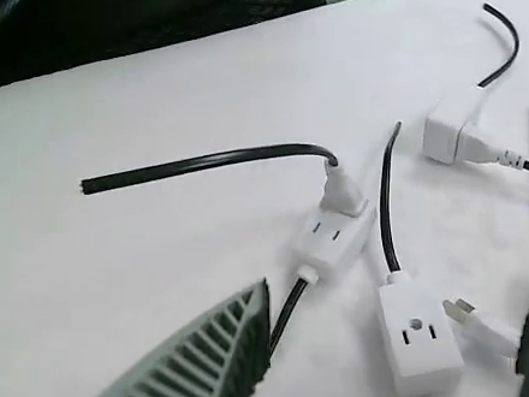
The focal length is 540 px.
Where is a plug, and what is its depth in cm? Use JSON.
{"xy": [421, 344], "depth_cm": 25.0}
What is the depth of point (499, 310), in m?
0.273
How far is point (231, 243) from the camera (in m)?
0.323
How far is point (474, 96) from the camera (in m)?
0.344
